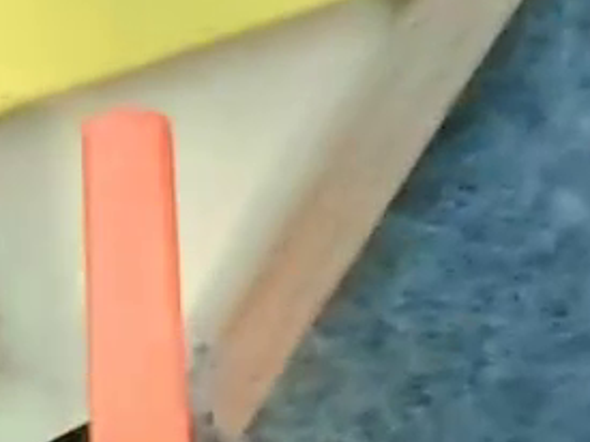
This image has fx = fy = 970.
In this image, the depth of the square wooden tray seen at (404,71) is roughly 11.4 centimetres.
The picture puts the bare tray floor seen at (20,264) at a depth of 12.5 centimetres.
For the spot at (571,355) versus the spot at (54,101), the deeper object is the spot at (571,355).
Measured point to point, the square wooden tray seen at (404,71) and the spot at (571,355) are 4.9 centimetres apart.
The estimated depth of the spot at (376,13) from the camera is 11.6 centimetres.
Looking through the camera, the spot at (367,333) is about 13.5 centimetres away.
The picture puts the spot at (39,84) at a depth of 10.9 centimetres.
The actual distance between the spot at (54,101) and the bare tray floor seen at (20,264) is close to 2.3 centimetres.
